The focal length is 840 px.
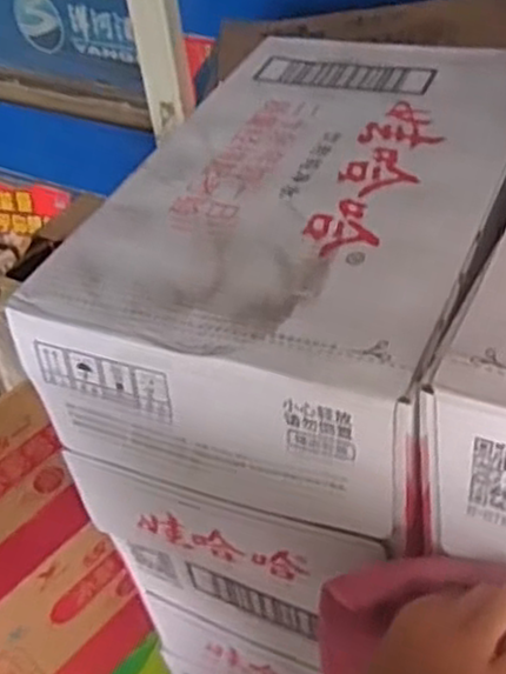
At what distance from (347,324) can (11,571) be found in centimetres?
41.9

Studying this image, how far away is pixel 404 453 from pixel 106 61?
4.523 feet

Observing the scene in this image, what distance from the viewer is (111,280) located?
1.703ft

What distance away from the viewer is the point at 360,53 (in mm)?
678

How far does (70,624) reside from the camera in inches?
30.73

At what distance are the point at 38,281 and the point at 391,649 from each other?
29.7 centimetres

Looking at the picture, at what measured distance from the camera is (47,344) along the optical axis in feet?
1.67

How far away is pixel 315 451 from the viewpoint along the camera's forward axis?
454mm

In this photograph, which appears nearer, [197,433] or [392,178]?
[197,433]

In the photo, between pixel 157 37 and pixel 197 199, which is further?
pixel 157 37

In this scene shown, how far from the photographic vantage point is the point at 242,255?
1.679ft

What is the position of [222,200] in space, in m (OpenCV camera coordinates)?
(-0.020, -0.091, 0.559)

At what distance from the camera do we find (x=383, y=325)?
1.457ft

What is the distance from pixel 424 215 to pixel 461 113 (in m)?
0.12

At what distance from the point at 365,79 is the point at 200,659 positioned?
53.4 centimetres

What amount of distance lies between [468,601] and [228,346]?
17.9 cm

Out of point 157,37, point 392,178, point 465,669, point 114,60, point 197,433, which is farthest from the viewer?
point 114,60

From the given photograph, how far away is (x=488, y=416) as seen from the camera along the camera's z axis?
0.39 meters

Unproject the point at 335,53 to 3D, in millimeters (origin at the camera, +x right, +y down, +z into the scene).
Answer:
(69, -236, 684)

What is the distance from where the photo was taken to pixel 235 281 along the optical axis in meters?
0.49

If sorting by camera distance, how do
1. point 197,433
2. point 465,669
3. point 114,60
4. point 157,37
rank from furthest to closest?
point 114,60, point 157,37, point 197,433, point 465,669

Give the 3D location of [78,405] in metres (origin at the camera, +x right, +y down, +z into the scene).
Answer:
(-0.108, 0.042, 0.535)
